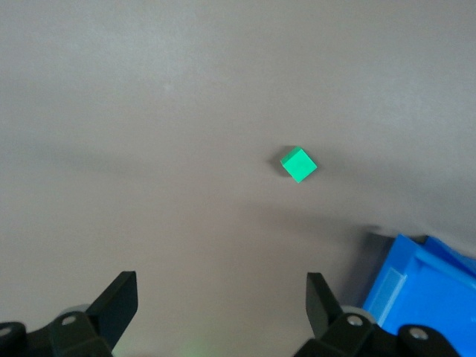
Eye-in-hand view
Q: From the camera's view, which way should the gripper move to reach the green cube at [298, 163]: left or right?
A: right
Q: If this photo were printed and then turned round through a full circle, which side would the blue bin at [425, 282] be on, left or right?
A: right
